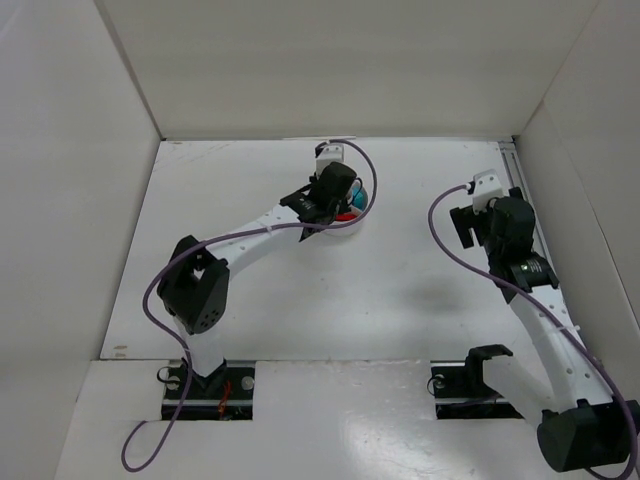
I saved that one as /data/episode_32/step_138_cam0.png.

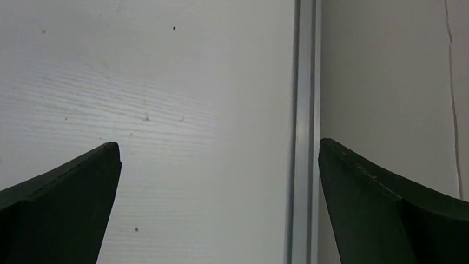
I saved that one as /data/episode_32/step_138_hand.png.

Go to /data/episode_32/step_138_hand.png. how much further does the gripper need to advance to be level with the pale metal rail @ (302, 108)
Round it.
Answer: 21 centimeters
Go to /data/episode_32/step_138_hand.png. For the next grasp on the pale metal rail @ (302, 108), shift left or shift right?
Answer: right
